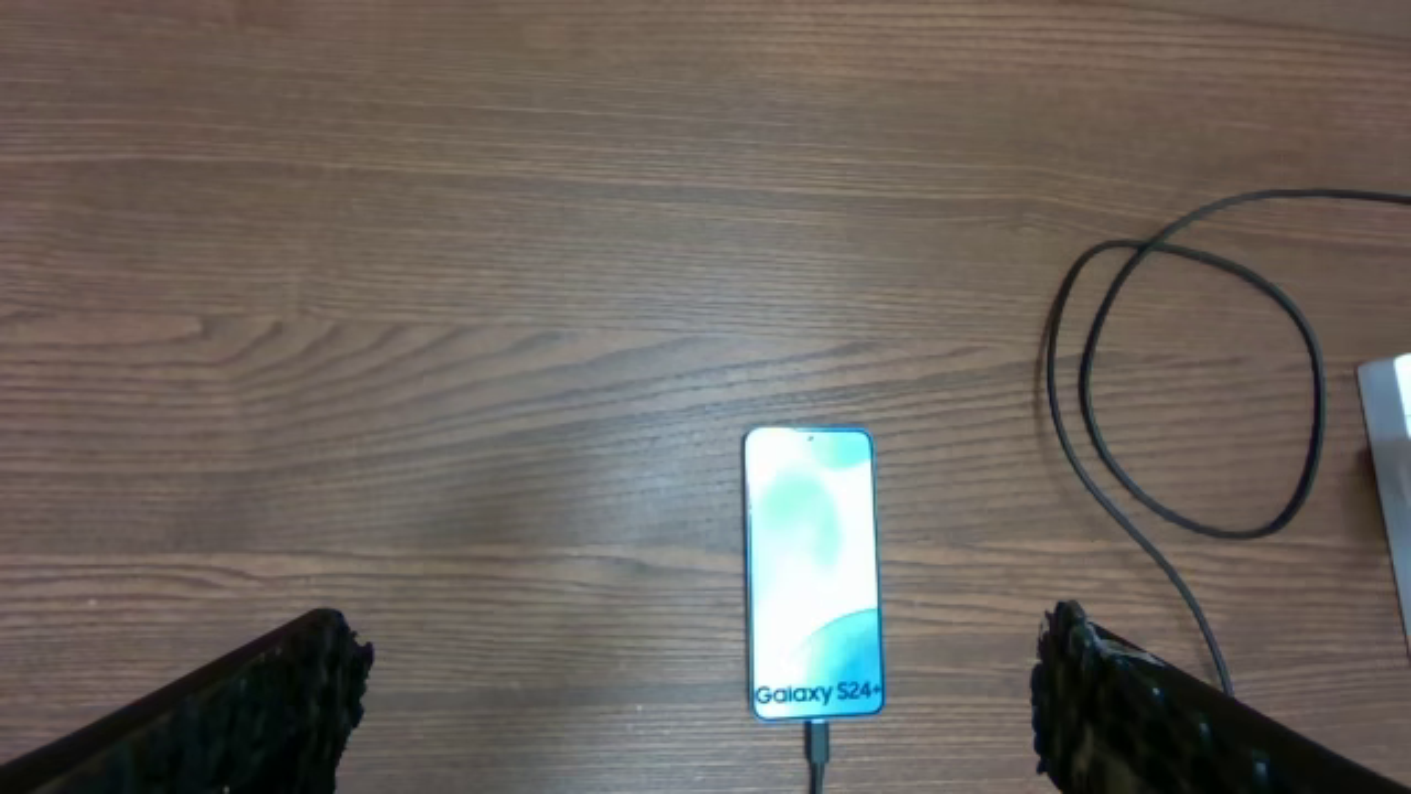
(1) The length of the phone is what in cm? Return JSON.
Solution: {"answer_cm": 16}
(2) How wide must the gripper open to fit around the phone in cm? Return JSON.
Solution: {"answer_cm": 7}
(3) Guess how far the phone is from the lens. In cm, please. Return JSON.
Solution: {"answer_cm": 41}
